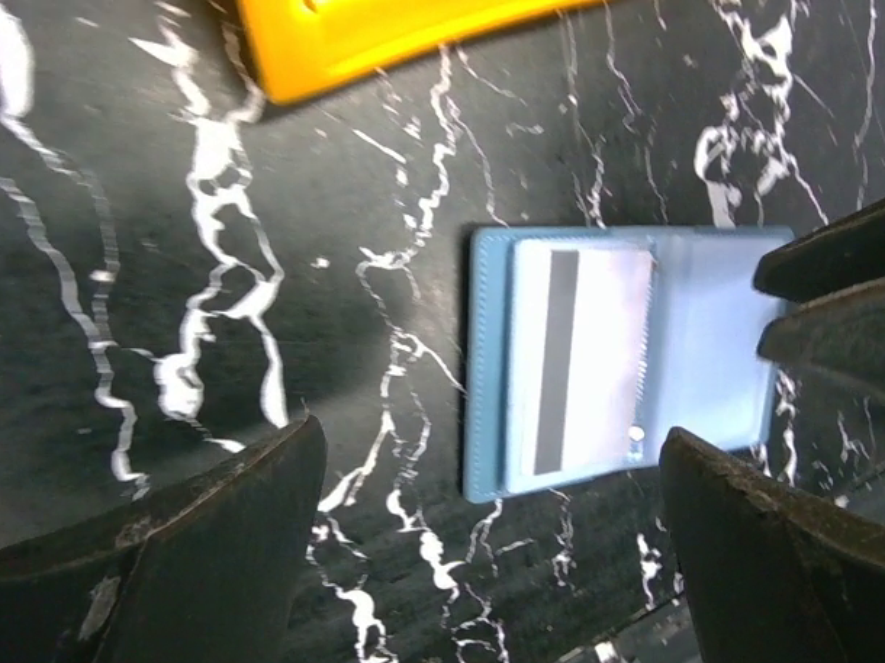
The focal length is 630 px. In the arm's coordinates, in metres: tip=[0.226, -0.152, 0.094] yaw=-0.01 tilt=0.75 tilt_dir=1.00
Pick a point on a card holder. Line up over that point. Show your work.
Card holder: at (621, 315)
Spot straight below the gripper: (389, 353)
Gap right in the picture ≈ 0.089 m
Gap up in the picture ≈ 0.008 m
Picture right, in the arm's axes = (cos(yaw), sin(yaw)) = (cos(-0.01), sin(-0.01)) = (1.000, -0.010)
Picture up, in the arm's axes = (-sin(yaw), cos(yaw)) = (0.010, 1.000)
Move = gap right × picture right + gap up × picture up = 0.089 × (1.000, -0.010) + 0.008 × (0.010, 1.000) = (0.089, 0.007) m
Target = tip + move = (0.226, -0.152) + (0.089, 0.007) = (0.315, -0.145) m
Length of the move = √(0.089² + 0.007²) = 0.089 m
Already lined up (within 0.02 m)? 0.089 ≥ 0.02, so no
